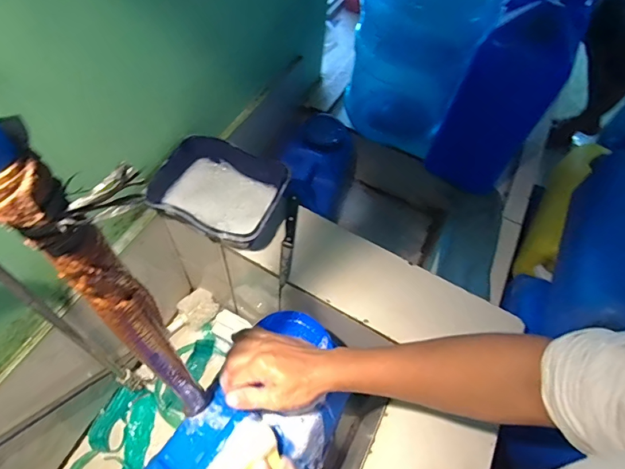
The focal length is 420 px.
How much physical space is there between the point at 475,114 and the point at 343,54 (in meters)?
0.531

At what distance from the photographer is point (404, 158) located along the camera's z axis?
108.8 centimetres

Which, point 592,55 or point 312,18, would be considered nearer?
point 312,18

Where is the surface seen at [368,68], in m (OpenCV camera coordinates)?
(0.126, -0.377, 0.912)

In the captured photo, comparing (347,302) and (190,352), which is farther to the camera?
(190,352)

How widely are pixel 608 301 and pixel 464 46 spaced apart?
0.571m

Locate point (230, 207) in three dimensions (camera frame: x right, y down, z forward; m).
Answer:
(-0.141, -0.048, 0.702)

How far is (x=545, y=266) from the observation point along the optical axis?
0.845m

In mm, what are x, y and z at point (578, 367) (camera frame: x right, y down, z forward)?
(207, 102, 350)

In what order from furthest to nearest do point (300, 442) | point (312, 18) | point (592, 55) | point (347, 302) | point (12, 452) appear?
1. point (592, 55)
2. point (312, 18)
3. point (12, 452)
4. point (347, 302)
5. point (300, 442)

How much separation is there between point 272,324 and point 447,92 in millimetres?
761

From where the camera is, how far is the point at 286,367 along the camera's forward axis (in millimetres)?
503

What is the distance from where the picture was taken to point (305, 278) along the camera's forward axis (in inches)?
27.02

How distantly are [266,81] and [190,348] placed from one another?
0.628m

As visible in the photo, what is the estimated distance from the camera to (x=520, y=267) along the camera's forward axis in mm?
892

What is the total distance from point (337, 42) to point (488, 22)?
0.567 meters

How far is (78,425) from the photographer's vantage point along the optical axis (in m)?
0.895

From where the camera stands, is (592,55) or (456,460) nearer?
(456,460)

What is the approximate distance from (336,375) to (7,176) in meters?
0.406

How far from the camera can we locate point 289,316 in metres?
0.590

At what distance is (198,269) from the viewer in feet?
2.973

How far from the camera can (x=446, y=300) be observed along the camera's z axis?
682 millimetres

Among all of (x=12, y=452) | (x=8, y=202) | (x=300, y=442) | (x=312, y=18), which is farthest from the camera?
(x=312, y=18)
